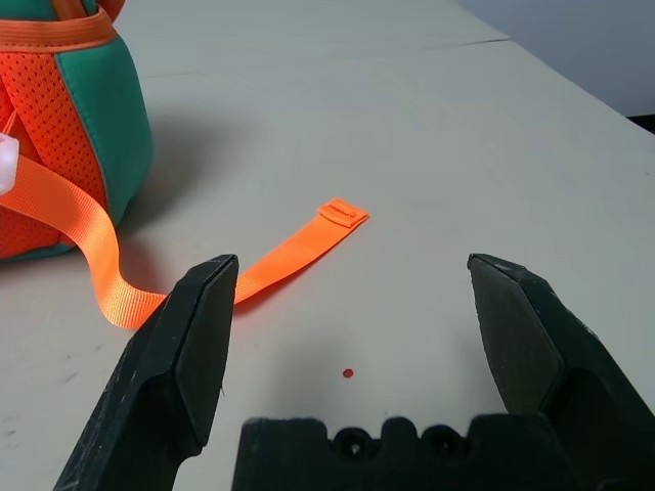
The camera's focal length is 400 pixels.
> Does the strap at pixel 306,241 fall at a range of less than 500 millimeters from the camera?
Yes
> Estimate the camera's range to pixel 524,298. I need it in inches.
About 4 inches
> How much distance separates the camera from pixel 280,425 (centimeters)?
About 6 centimeters
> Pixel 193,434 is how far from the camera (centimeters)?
About 9 centimeters
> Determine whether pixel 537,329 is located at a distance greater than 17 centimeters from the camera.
No
